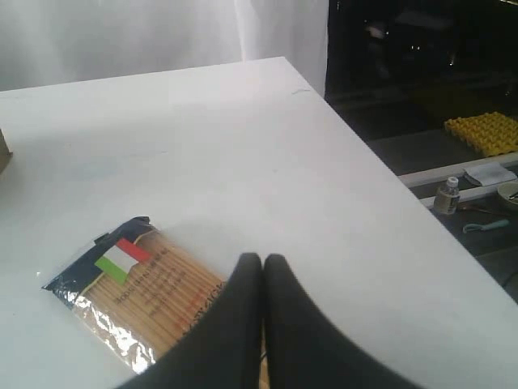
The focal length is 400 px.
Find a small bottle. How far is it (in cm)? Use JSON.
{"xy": [447, 198], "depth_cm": 102.1}
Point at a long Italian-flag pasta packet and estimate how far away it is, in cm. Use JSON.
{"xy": [137, 289], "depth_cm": 29.9}
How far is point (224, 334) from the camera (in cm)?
7.9
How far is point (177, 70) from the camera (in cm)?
70.0
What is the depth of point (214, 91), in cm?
62.5
